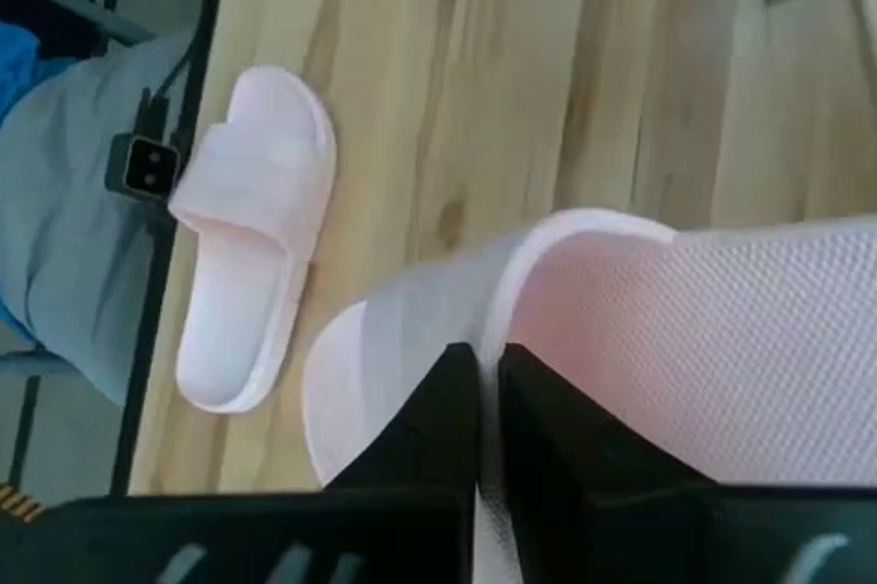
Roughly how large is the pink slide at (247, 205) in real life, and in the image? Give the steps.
Physical span ≈ 24.3 cm
Edge pixels: (193, 402), (285, 72)
Span in the image = √((285 - 193)² + (402 - 72)²) = 343 px
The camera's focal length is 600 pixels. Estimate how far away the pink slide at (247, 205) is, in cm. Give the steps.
Depth = focal length × physical span / span in the image = 600 × 24.3 / 343 = 42.5 cm
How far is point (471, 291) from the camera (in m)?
0.12
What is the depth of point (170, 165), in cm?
48.1
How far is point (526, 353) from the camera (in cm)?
10.3
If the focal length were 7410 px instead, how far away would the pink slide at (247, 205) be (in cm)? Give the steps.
Depth = focal length × physical span / span in the image = 7410 × 24.3 / 343 = 525.0 cm
